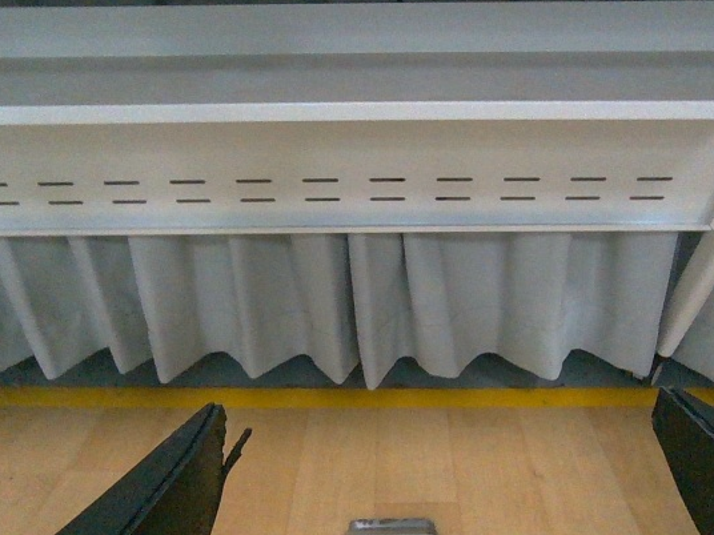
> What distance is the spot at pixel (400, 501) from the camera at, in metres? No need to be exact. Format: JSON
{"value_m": 0.75}
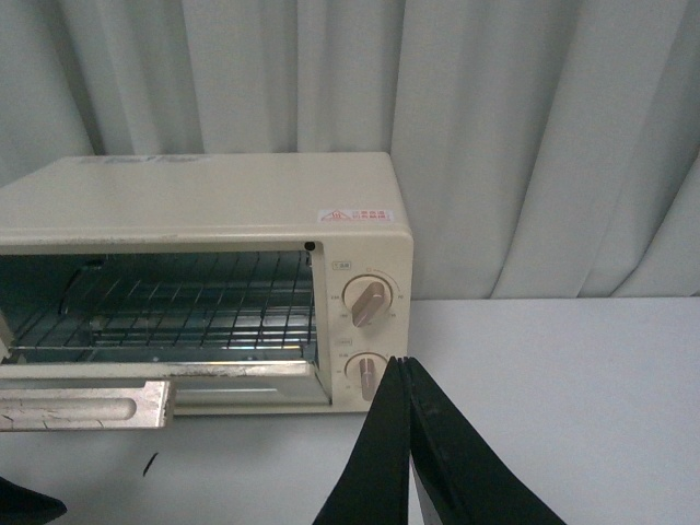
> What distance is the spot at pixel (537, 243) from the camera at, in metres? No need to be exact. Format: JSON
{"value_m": 0.51}
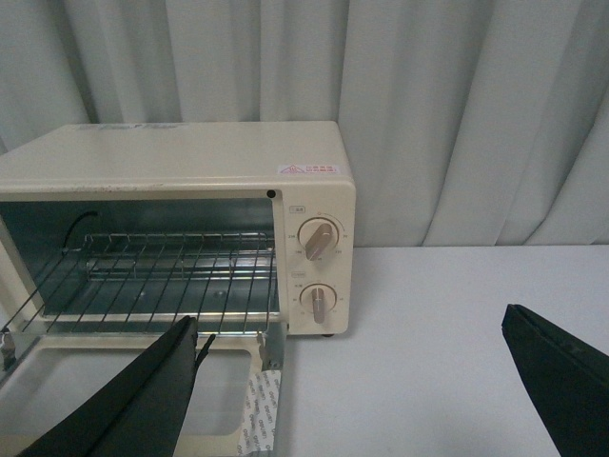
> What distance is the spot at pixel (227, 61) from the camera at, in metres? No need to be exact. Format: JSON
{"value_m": 0.44}
